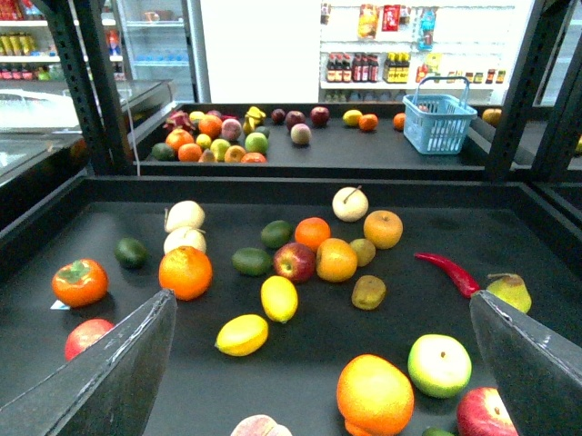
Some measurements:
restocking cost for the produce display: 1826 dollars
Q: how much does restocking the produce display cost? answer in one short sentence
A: restocking it costs 1826 dollars.
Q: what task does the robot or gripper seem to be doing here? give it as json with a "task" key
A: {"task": "picking or sorting fruit and veg on a store display"}
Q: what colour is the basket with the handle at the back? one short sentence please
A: the basket is light blue.
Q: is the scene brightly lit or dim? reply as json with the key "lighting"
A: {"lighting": "brightly lit"}
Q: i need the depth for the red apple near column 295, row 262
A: Its depth is about 0.700 m.
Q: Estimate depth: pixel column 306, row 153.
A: Looks like 1.484 m.
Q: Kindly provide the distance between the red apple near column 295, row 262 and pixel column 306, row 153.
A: That's roughly 0.863 m.
